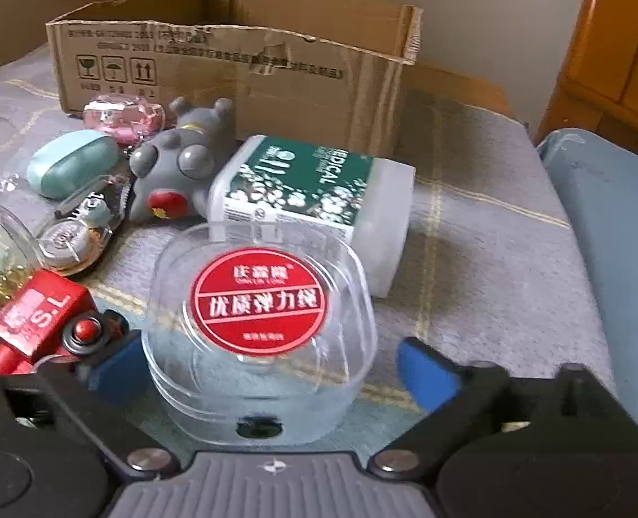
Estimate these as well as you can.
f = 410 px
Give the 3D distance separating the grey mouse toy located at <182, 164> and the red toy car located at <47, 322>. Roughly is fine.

10 centimeters.

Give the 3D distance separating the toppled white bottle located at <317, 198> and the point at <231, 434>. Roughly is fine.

10 centimeters.

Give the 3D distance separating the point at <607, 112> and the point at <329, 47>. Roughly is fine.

68 centimeters.

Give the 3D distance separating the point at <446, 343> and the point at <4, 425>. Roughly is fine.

17 centimeters.

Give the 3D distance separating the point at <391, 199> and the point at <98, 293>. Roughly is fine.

14 centimeters.

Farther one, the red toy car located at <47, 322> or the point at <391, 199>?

The point at <391, 199>.

